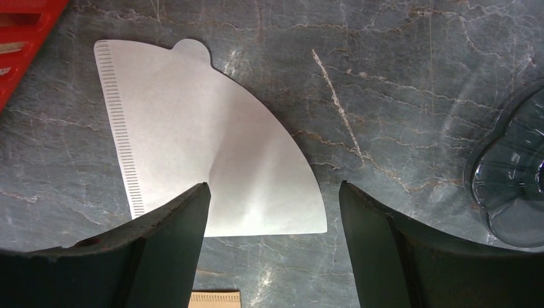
depth from camera for the white paper coffee filter located at 206,134
Answer in millimetres. Number only. 150
Test: the white paper coffee filter located at 206,134 width greater than 40 mm? yes
